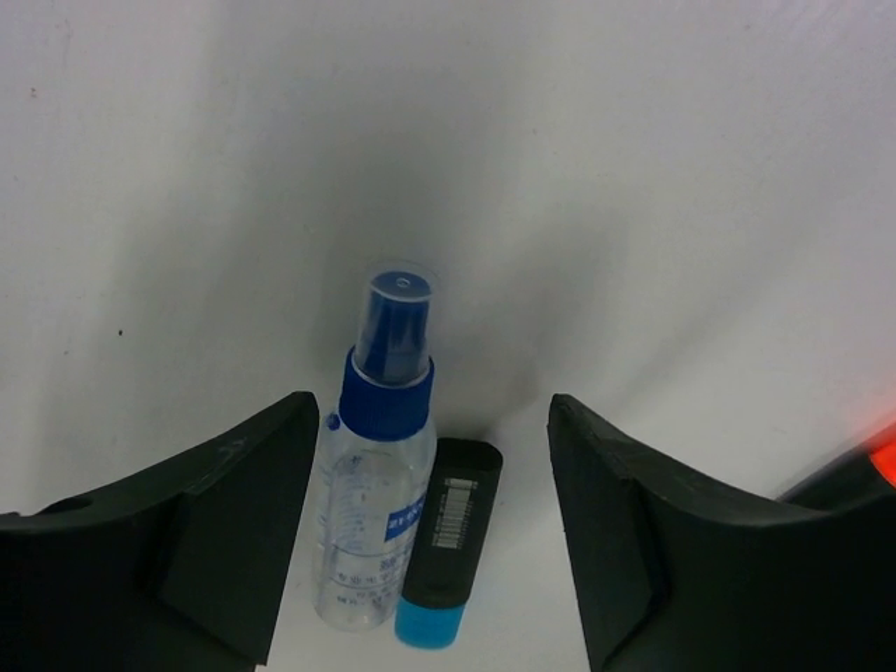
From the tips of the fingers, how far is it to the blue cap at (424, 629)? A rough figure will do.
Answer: Something like 4in.
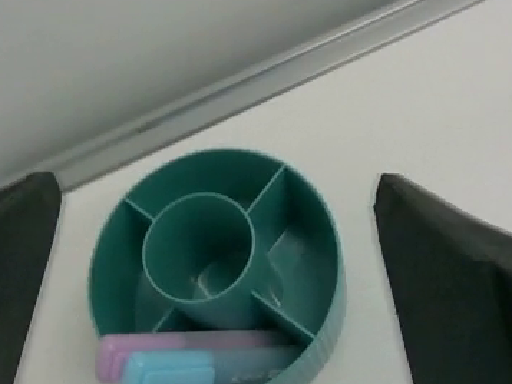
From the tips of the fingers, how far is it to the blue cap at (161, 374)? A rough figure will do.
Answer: Something like 6in.
